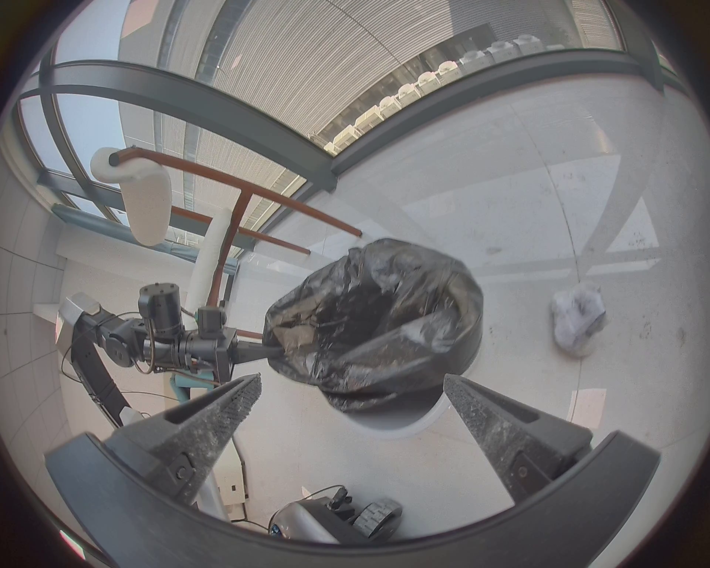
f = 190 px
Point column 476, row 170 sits 14.9 inches from the camera.
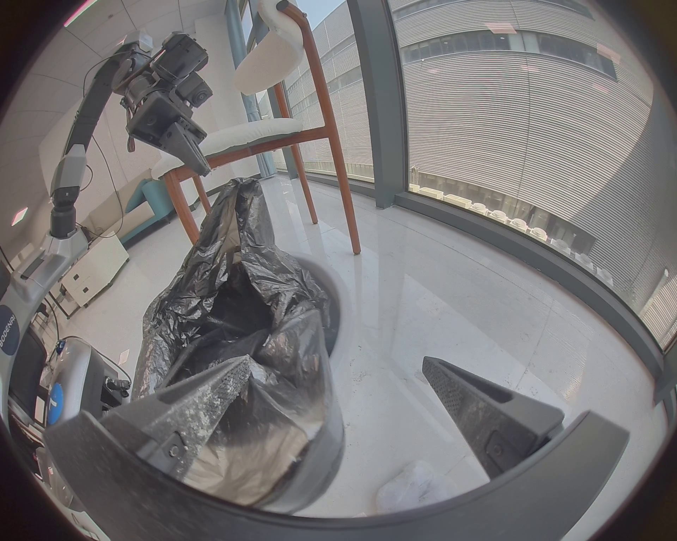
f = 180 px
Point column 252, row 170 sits 99.8 inches from the camera.
